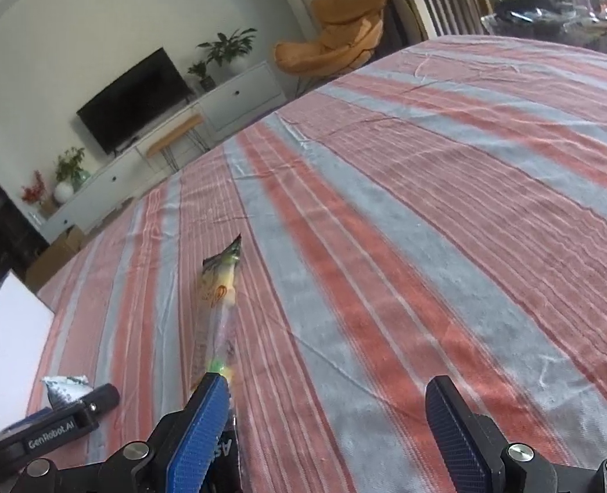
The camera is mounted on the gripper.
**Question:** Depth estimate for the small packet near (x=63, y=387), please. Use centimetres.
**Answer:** ~22.0 centimetres

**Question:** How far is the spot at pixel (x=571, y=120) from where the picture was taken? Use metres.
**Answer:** ~0.236 metres

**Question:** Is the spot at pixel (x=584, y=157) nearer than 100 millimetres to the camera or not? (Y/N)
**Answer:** N

